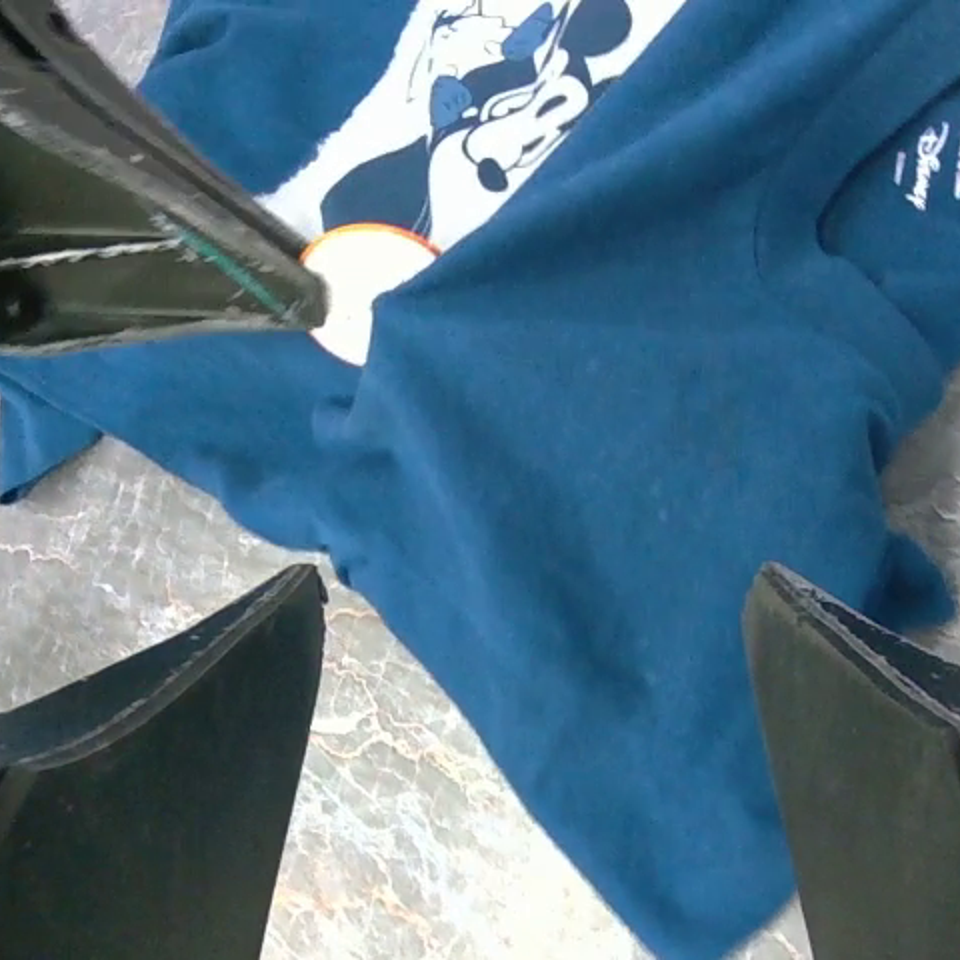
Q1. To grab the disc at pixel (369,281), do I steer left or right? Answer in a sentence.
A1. To center on the disc at pixel (369,281), the arm must translate left.

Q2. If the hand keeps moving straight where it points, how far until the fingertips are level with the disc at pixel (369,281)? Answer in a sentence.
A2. Along the gripper's pointing direction, the disc at pixel (369,281) lies ahead of the fingertips by 9.2 centimeters.

